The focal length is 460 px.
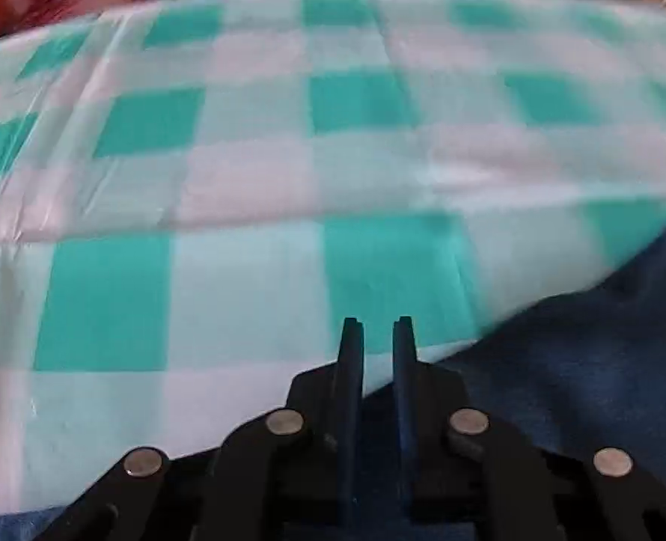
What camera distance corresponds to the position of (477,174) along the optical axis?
18.4cm

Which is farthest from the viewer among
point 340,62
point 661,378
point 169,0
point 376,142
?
point 169,0

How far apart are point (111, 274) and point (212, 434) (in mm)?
72

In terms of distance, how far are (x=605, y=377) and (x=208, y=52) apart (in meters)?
0.260

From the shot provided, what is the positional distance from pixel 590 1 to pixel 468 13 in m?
0.155

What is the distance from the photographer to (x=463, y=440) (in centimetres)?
7.4

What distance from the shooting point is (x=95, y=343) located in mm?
140

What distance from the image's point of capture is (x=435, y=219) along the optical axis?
0.554 feet

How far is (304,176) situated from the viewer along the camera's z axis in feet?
0.602

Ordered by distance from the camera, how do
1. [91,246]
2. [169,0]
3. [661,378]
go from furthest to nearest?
[169,0] → [91,246] → [661,378]

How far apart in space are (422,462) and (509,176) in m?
0.144

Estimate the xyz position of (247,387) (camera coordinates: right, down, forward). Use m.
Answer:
(-0.025, 0.035, 0.132)

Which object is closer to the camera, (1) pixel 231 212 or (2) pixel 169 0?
(1) pixel 231 212

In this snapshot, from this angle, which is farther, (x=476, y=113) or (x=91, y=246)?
(x=476, y=113)

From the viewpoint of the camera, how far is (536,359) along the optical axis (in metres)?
0.127

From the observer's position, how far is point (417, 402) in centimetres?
8.7

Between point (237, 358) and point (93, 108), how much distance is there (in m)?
0.173

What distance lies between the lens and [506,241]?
162 millimetres

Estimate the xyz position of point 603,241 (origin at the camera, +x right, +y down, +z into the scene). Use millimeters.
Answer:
(107, -10, 161)

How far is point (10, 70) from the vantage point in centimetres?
25.8

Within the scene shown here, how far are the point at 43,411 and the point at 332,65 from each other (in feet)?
0.702

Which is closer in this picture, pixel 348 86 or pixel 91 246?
pixel 91 246

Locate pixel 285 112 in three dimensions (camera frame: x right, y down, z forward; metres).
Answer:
(-0.023, -0.074, 0.209)
